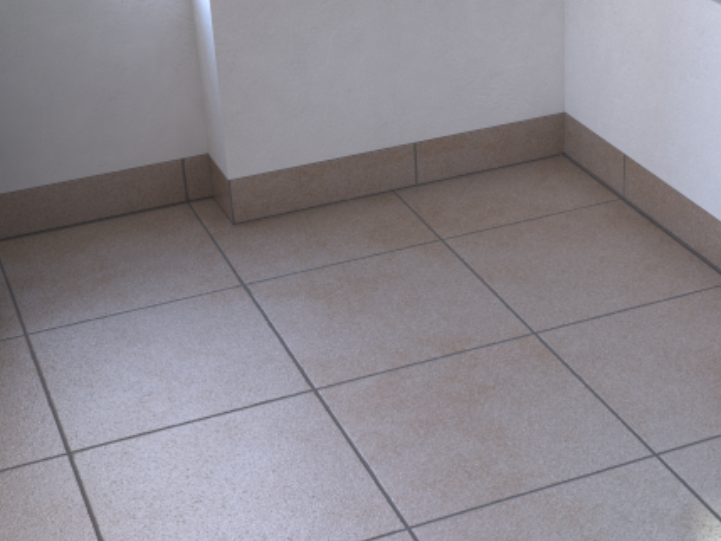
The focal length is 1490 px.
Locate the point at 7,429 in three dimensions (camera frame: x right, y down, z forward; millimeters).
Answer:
(-556, 249, 2399)

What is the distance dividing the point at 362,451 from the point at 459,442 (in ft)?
0.49

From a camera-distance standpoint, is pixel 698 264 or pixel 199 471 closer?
pixel 199 471

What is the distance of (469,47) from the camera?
3.02 metres

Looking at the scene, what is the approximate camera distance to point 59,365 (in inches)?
101

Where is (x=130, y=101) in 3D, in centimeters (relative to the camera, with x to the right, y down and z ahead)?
(-46, -34, 297)

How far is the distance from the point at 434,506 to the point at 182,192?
46.2 inches

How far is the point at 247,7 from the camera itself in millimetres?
2817

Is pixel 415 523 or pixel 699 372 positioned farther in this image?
pixel 699 372

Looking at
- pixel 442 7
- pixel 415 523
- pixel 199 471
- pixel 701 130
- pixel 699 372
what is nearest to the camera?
pixel 415 523

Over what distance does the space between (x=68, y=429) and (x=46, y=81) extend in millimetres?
813

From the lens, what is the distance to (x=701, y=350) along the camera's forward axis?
8.13 feet

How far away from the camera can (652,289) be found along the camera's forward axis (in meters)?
2.67

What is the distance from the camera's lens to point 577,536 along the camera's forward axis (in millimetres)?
2067

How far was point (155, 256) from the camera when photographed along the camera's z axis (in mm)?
2903

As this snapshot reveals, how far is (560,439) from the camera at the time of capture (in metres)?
2.28

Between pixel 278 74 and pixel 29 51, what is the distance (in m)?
0.47

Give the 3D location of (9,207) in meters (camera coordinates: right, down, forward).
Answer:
(-0.69, -0.13, 2.98)

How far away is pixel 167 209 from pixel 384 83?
1.71ft

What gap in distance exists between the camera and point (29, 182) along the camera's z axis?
2.97m

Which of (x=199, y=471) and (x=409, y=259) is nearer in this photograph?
(x=199, y=471)

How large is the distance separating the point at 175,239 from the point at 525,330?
0.78 meters

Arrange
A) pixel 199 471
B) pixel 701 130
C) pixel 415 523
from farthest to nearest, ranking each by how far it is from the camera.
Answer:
pixel 701 130
pixel 199 471
pixel 415 523
